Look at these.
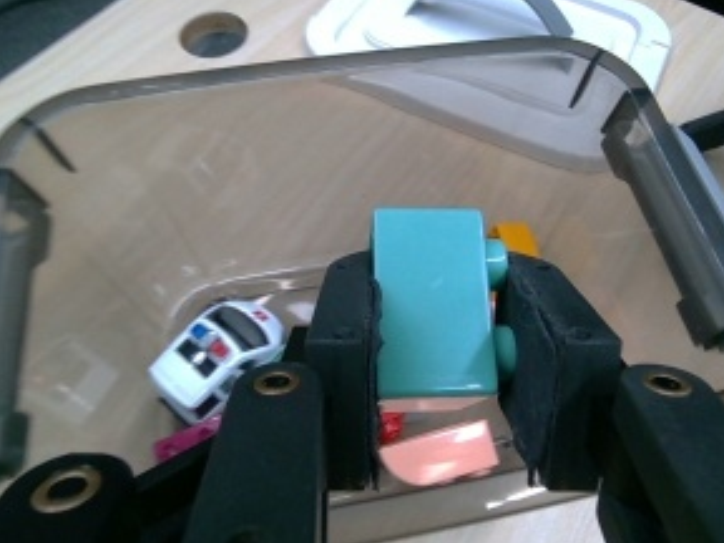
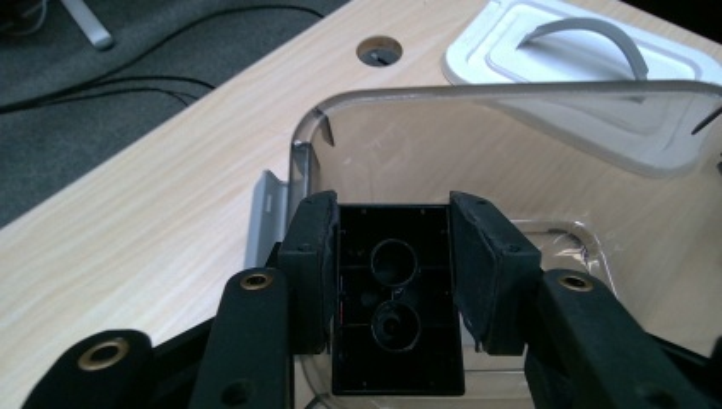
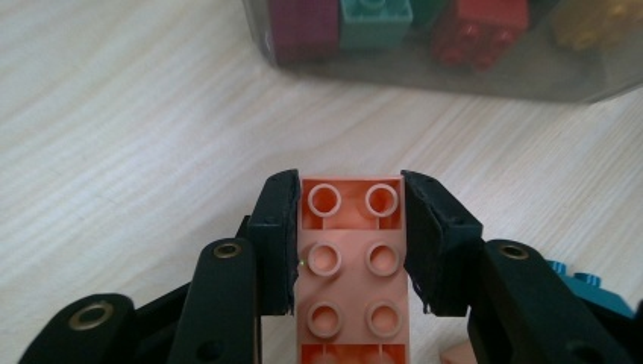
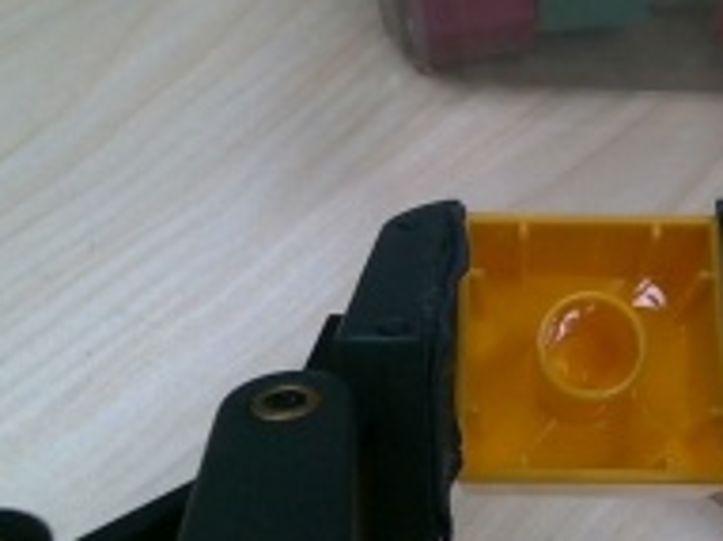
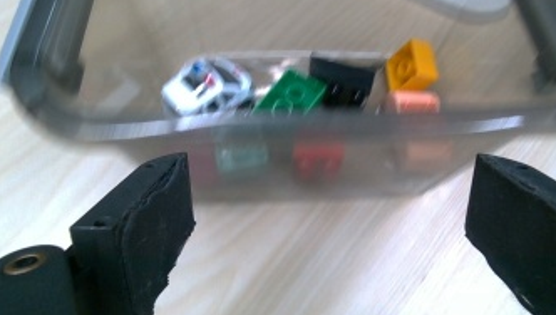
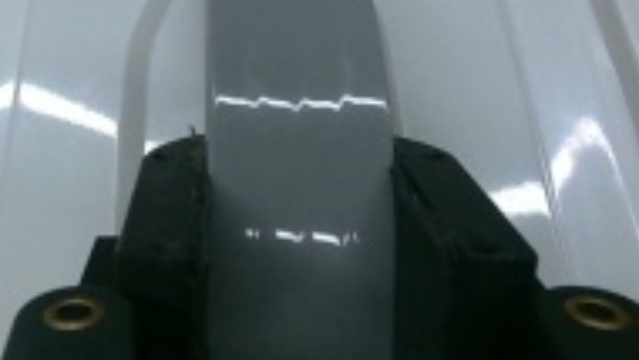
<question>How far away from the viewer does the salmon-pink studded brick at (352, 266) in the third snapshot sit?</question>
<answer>about 9.7 centimeters</answer>
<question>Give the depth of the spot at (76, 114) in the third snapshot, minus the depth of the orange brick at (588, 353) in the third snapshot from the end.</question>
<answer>5.0 centimeters</answer>
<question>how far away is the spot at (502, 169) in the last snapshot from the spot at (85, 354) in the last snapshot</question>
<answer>about 10.6 centimeters</answer>
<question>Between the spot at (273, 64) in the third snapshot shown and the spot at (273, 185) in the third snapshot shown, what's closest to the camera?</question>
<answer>the spot at (273, 185) in the third snapshot shown</answer>
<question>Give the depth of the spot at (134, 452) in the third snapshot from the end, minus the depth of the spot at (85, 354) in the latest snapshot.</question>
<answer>13.2 centimeters</answer>
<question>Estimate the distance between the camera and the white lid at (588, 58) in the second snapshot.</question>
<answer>about 36.9 centimeters</answer>
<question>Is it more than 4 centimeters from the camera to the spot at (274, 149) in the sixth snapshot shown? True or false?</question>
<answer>true</answer>
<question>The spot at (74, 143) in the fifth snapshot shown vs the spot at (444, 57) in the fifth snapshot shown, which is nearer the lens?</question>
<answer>the spot at (74, 143) in the fifth snapshot shown</answer>
